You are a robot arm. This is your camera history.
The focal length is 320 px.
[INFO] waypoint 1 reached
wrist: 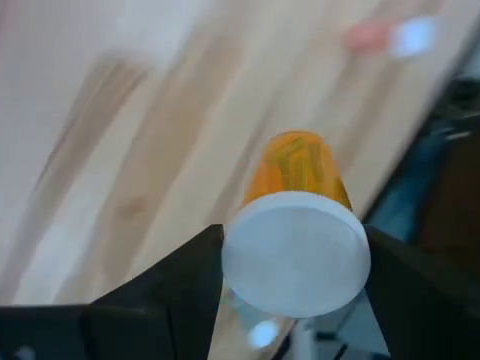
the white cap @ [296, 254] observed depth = 4 inches
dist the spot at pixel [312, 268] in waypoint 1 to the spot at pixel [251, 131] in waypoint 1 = 8 inches
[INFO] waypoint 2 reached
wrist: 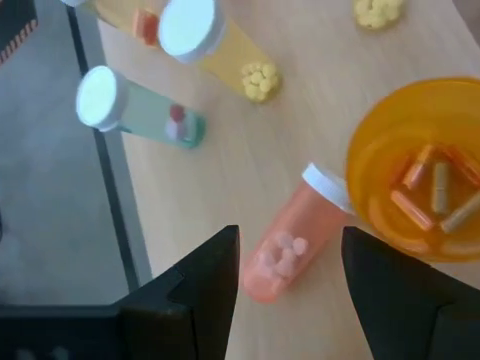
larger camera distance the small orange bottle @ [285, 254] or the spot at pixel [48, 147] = The spot at pixel [48, 147]
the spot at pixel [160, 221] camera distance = 8 inches
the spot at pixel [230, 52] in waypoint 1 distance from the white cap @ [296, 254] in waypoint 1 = 8 inches
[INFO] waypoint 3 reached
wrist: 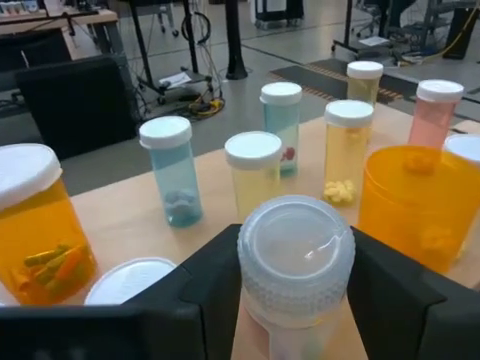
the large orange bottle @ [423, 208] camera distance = 5 inches
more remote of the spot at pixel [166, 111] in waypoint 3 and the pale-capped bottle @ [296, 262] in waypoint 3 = The spot at pixel [166, 111] in waypoint 3
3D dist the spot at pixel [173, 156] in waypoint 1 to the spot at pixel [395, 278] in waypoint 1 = 8 inches
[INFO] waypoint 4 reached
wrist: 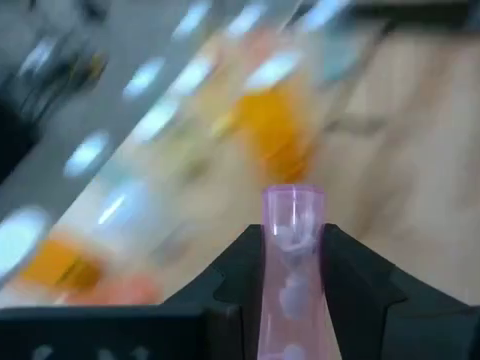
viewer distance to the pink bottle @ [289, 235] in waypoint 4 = 4 inches
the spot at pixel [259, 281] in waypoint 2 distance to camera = 6 inches
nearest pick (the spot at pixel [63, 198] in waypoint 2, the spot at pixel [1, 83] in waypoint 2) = The spot at pixel [63, 198] in waypoint 2
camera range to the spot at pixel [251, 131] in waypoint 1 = 11 inches
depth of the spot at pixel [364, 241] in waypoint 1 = 3 inches
